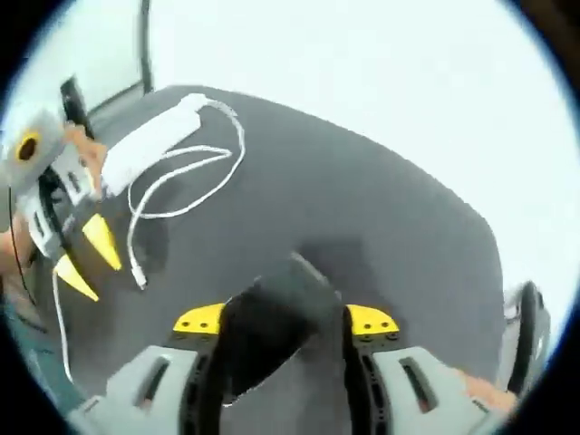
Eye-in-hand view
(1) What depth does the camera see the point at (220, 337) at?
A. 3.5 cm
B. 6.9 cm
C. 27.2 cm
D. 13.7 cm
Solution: B.
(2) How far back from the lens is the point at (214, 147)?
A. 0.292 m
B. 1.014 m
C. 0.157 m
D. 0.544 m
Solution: A.
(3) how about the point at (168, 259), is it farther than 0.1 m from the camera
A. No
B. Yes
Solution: B.
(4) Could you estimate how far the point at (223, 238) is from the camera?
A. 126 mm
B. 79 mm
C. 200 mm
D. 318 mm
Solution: C.
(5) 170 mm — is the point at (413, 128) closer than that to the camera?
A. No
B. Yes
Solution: A.
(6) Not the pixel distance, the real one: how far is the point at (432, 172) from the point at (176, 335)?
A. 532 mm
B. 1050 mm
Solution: A.
